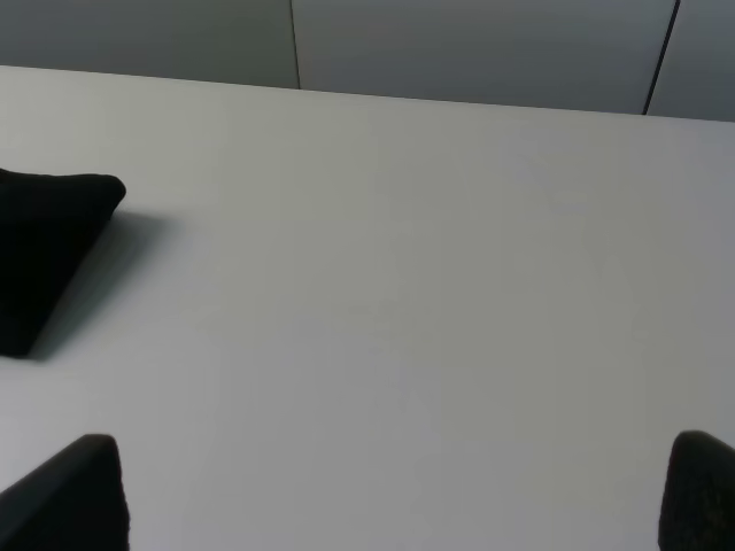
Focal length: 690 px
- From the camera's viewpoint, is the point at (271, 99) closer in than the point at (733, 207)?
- No
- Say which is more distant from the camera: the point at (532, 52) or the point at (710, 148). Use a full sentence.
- From the camera's viewpoint, the farther of the point at (532, 52) and the point at (710, 148) is the point at (532, 52).
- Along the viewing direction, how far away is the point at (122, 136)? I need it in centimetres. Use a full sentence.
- The distance from the camera to the point at (122, 136) comes out to 62.7 cm.
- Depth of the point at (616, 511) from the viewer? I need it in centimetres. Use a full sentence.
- Relative to the camera, the point at (616, 511) sits at a depth of 37.8 cm.
